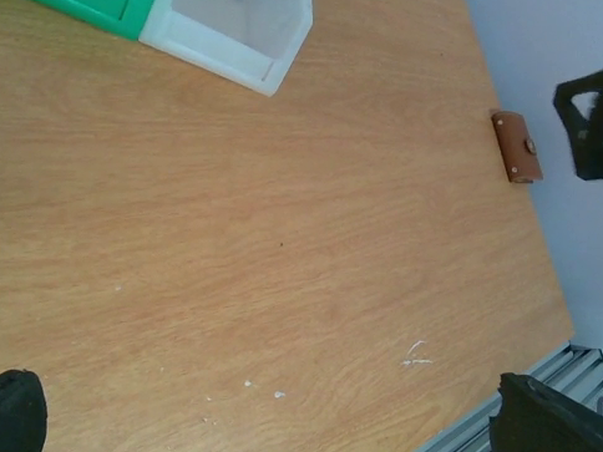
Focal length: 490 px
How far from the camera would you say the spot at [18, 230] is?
277 mm

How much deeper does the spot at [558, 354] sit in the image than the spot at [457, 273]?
124 mm

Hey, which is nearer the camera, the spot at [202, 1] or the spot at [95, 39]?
the spot at [95, 39]

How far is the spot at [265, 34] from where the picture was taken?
419 mm

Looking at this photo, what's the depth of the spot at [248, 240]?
387 mm

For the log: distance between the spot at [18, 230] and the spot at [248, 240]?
168 mm

